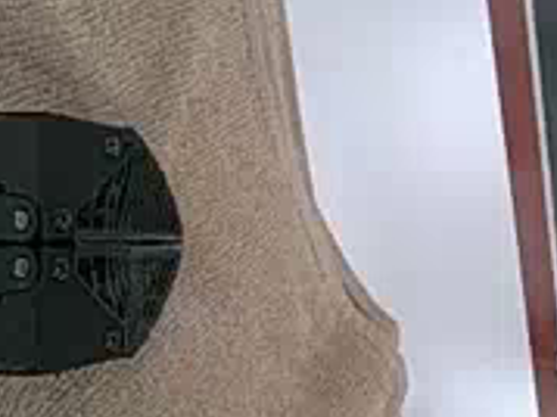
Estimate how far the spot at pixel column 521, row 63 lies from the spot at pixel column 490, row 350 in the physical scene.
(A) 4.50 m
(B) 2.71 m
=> (B) 2.71 m
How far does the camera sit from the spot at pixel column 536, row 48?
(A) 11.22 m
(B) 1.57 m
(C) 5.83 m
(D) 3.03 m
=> (D) 3.03 m
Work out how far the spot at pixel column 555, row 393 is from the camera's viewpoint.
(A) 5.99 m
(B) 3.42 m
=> (B) 3.42 m
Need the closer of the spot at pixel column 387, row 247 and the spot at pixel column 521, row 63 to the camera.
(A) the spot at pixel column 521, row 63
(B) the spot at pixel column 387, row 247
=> (B) the spot at pixel column 387, row 247
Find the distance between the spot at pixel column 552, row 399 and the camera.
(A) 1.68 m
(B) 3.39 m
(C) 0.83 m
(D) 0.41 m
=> (B) 3.39 m
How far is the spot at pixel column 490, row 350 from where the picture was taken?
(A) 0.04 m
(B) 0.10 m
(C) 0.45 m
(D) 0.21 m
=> (C) 0.45 m
